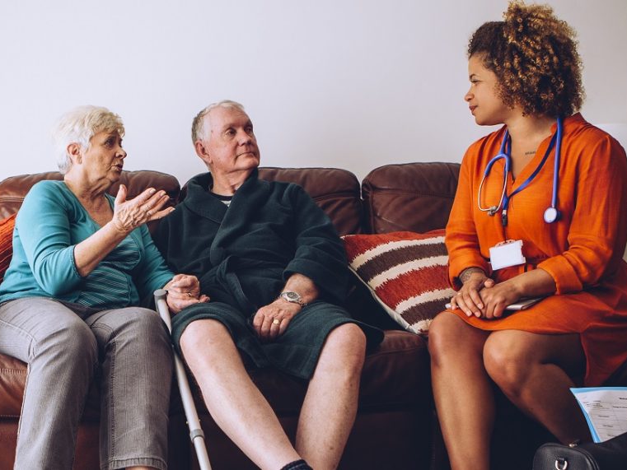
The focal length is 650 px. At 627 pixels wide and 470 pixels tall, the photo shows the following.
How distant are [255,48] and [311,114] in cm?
37

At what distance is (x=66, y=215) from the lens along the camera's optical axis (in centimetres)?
186

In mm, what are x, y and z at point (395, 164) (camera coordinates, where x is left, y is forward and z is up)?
(-336, 2683, 292)

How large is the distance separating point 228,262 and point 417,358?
64cm

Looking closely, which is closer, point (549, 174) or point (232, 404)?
point (232, 404)

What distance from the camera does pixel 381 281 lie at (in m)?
2.09

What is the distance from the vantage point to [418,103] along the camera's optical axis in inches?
114

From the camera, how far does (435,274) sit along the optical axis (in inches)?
82.0

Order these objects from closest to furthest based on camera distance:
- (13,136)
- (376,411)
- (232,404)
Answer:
(232,404) < (376,411) < (13,136)

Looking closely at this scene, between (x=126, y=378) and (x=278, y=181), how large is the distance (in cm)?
104

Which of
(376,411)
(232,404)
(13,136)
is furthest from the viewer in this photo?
(13,136)

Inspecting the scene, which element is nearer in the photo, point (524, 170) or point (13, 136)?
point (524, 170)

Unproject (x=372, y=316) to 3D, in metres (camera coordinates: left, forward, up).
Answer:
(-0.20, 2.17, -0.27)

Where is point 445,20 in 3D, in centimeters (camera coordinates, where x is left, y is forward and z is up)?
(-59, 290, 96)

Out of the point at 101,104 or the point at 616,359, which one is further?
the point at 101,104

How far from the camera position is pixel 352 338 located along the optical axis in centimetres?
161

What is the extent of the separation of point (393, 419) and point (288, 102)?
1.55m

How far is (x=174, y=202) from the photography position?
2425 millimetres

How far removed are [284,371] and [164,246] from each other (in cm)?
75

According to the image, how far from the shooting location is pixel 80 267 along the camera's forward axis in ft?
5.58

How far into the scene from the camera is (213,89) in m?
2.79

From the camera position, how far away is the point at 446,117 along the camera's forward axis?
2899 mm

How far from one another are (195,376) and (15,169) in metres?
1.62
